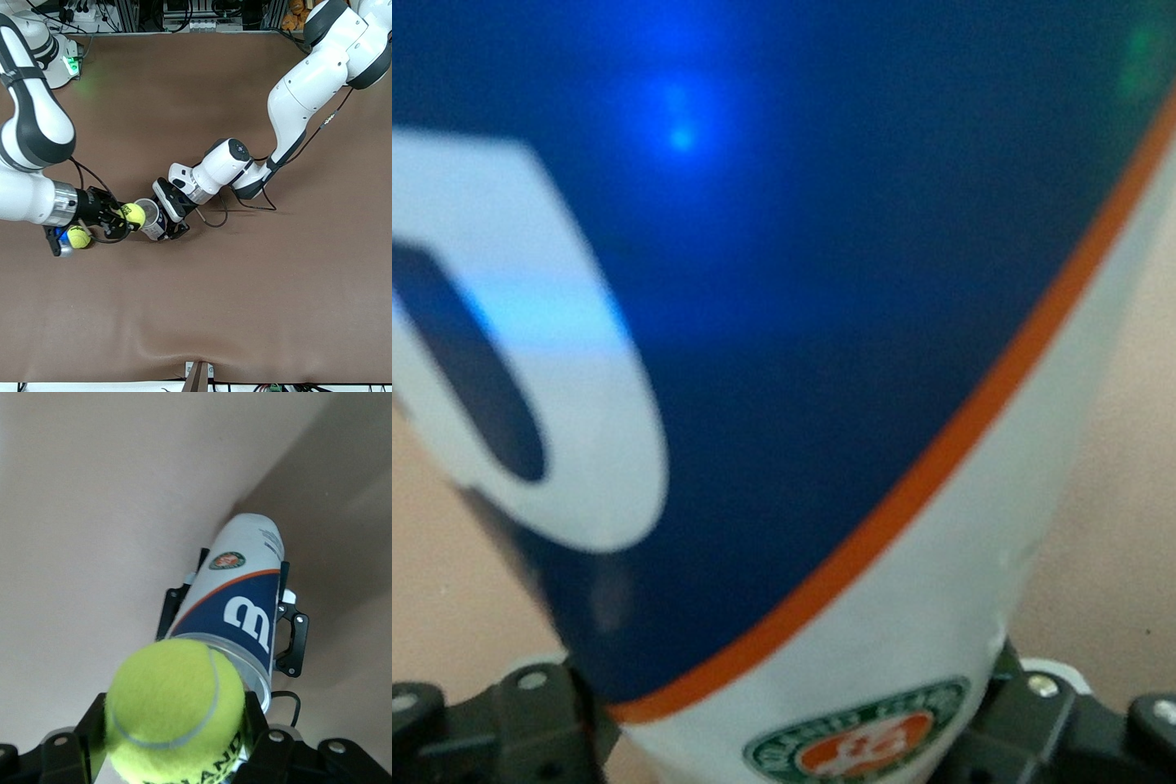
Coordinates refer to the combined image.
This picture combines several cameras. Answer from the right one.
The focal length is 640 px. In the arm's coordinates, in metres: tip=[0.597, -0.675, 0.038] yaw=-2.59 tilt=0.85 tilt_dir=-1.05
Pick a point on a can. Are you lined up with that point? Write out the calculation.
Can: pixel (811, 325)
Where the gripper would land, going straight down: (810, 688)
Offset right in the picture ≈ 0.005 m
Offset up in the picture ≈ -0.017 m (as if seen from straight overhead; perspective puts the point's pixel above the landing spot)
Picture right, in the arm's axes = (cos(yaw), sin(yaw)) = (cos(-2.59), sin(-2.59)) = (-0.852, -0.524)
Picture up, in the arm's axes = (-sin(yaw), cos(yaw)) = (0.524, -0.852)
Move = offset right × picture right + offset up × picture up = 0.005 × (-0.852, -0.524) + (-0.017) × (0.524, -0.852) = (-0.013, 0.012) m
Target = tip + move = (0.597, -0.675) + (-0.013, 0.012) = (0.584, -0.663) m
Length of the move = √((-0.013)² + 0.012²) = 0.018 m
Lined up (within 0.02 m)? 0.018 < 0.02, so yes
